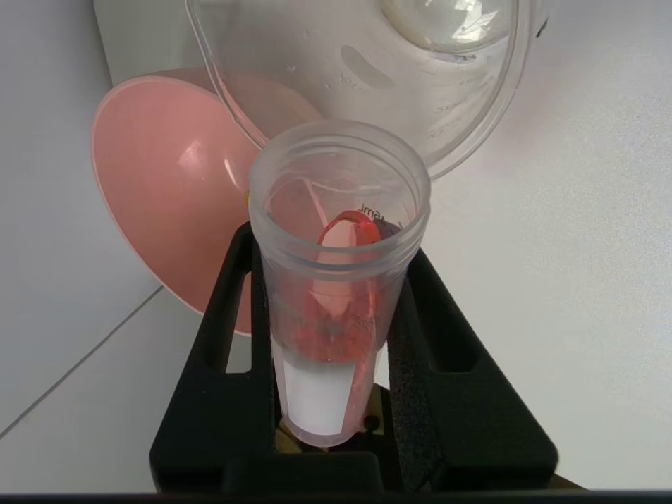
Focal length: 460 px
depth of the spot at column 484, row 311
Roughly is fine.
Answer:
28 centimetres.
Farther one, the spot at column 460, row 82 or the spot at column 184, row 279?
Answer:
The spot at column 184, row 279.
what is distance of the spot at column 343, row 302 to the camera
Roughly is fine.
Answer:
10 centimetres.
What is the Euclidean distance between the spot at column 50, row 170 and the spot at column 484, row 311? Roughly is fine.
Answer:
28 centimetres.
